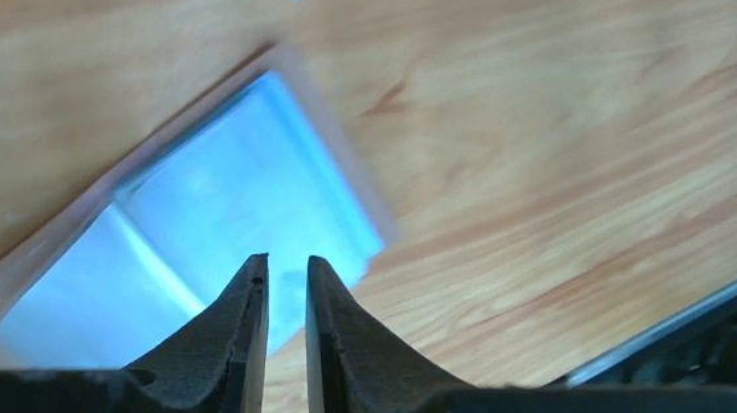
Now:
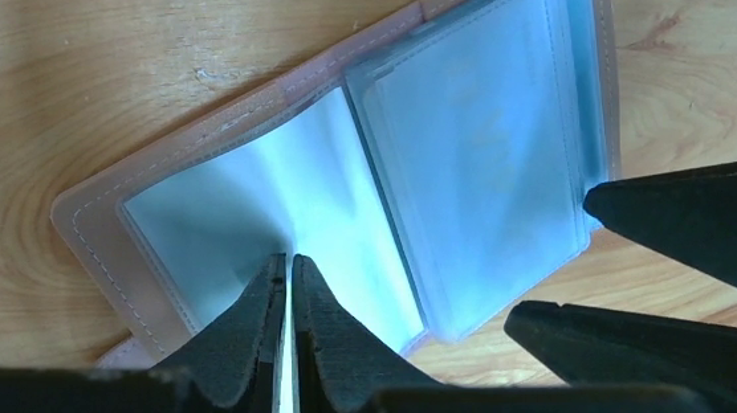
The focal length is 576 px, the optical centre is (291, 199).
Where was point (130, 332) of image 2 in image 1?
hidden
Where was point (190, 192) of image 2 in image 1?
[17, 294]
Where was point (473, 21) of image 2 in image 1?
[194, 143]
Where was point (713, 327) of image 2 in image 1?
moved
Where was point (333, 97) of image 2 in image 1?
[106, 212]
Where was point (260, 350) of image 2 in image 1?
on the gripper
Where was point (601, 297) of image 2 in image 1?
[416, 299]
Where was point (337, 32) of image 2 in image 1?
[101, 167]
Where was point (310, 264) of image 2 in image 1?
moved
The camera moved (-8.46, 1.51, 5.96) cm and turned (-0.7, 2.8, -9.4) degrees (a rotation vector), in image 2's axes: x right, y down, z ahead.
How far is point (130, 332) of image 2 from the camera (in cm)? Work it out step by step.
Match in image 1: hidden, so can't triangulate
Depth by eye ~ 14.2 cm
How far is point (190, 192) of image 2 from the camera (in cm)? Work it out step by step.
Match in image 1: (17, 294)
Lens distortion: small
Corrected for the turn = (17, 294) rotated by (0.7, -2.8, 9.4) degrees = (-30, 240)
Parallax in x = -30 - 190 = -220 px
Pixels from centre = -30 - 291 = -321 px
Depth = (focal length * move right - pixels from centre * move ahead) / parallax = (576 * (-8.46) - (-321) * 5.96) / (-220) = (-4872.96 - (-1913.16)) / (-220) = -2959.8 / (-220) = 13.5 cm
